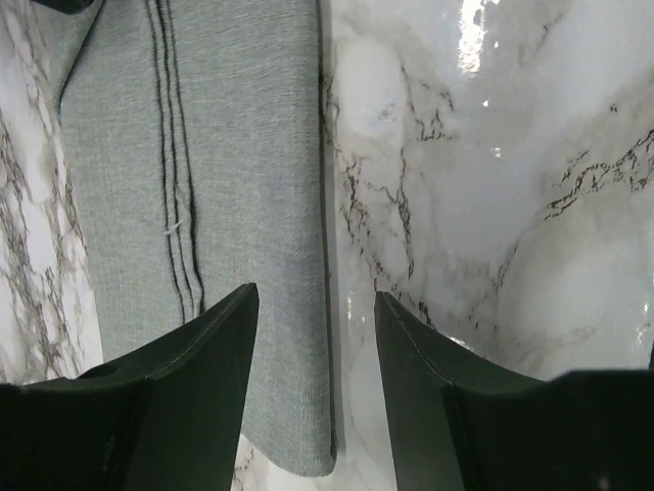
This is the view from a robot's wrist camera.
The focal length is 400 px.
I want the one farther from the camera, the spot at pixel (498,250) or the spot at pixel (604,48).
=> spot at pixel (498,250)
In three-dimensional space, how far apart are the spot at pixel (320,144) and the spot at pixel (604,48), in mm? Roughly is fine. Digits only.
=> 95
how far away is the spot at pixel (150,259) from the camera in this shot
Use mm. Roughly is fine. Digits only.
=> 230
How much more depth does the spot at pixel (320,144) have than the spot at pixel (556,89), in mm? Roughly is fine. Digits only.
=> 43
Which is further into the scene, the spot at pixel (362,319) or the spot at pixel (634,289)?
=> spot at pixel (362,319)
